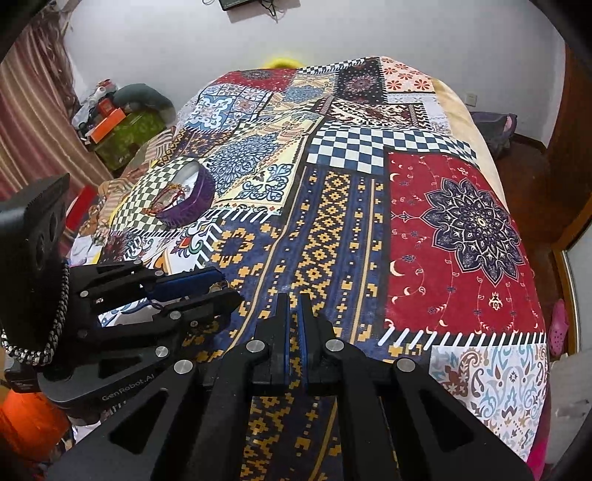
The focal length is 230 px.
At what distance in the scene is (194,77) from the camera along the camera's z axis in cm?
115.7

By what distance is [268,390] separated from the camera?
65 millimetres

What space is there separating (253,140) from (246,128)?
0.18 m

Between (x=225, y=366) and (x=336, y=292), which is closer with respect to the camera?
(x=225, y=366)

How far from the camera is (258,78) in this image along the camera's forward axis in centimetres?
59.1

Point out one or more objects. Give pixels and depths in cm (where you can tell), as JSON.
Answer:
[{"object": "striped curtain", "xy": [32, 121]}, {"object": "patchwork bedspread", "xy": [462, 222], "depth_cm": 15.8}]

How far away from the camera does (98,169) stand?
4.245 feet

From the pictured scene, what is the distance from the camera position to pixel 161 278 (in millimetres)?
148

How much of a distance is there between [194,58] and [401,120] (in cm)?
143.7

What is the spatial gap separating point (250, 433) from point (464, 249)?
0.19 metres

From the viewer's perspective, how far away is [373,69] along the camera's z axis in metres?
0.49

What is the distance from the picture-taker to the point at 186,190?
0.29m

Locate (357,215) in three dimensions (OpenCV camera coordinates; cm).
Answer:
(6.2, -2.6, 19.6)

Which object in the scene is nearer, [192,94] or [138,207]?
[138,207]

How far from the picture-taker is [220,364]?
0.07 metres

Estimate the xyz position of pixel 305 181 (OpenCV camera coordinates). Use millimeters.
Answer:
(17, -63, 221)

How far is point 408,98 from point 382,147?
1.120 feet

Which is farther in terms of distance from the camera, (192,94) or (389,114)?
(192,94)
